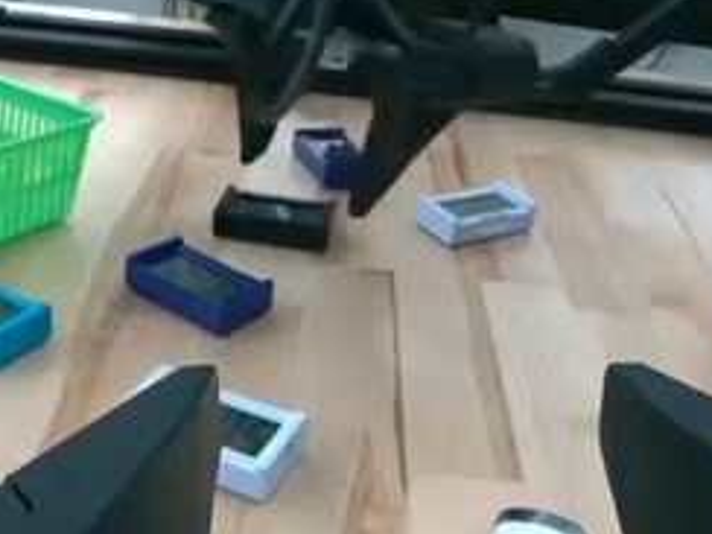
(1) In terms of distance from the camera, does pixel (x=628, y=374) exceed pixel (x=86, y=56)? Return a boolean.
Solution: False
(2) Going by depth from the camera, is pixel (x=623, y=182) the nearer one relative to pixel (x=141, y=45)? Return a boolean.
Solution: True
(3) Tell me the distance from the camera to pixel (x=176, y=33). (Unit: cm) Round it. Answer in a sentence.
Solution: Relative to the camera, pixel (x=176, y=33) sits at a depth of 75 cm.
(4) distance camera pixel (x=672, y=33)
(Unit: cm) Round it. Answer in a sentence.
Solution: Pixel (x=672, y=33) sits 71 cm from the camera.
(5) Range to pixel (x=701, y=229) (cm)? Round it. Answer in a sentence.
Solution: In camera coordinates, pixel (x=701, y=229) has a depth of 58 cm.
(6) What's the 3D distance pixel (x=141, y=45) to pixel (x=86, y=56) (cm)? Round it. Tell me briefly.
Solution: Straight-line distance, pixel (x=141, y=45) to pixel (x=86, y=56): 4 cm.
